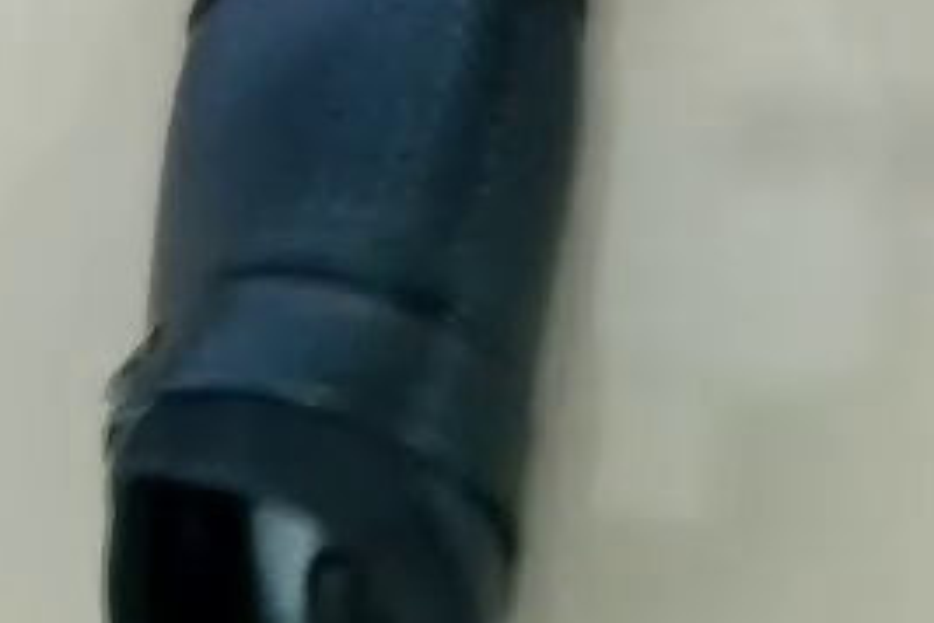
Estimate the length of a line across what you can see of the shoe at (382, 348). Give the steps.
True size: about 6.9 cm
Edges: (152, 316), (533, 370)
Apparent size = sqrt((533 - 152)^2 + (370 - 316)^2) = 385 px
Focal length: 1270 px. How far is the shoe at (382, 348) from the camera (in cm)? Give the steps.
Depth = focal length * true size / apparent size = 1270 * 6.9 / 385 = 22.8 cm
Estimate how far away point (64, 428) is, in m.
0.31
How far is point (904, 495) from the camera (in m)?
0.26
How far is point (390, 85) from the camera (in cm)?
22.2
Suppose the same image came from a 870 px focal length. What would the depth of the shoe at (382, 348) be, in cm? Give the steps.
Depth = focal length * true size / apparent size = 870 * 6.9 / 385 = 15.6 cm
